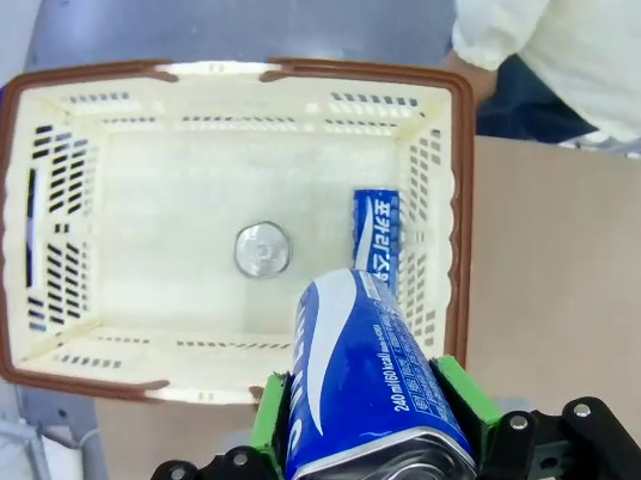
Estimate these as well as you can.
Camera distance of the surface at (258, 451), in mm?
About 99 mm.
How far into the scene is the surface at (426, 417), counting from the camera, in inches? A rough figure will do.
The depth is 4 in.
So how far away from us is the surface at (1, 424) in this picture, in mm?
Close to 1241 mm.
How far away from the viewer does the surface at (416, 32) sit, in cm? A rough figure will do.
It's about 136 cm away.
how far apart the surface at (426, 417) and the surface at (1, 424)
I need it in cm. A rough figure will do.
184 cm
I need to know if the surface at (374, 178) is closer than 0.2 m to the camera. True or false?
false
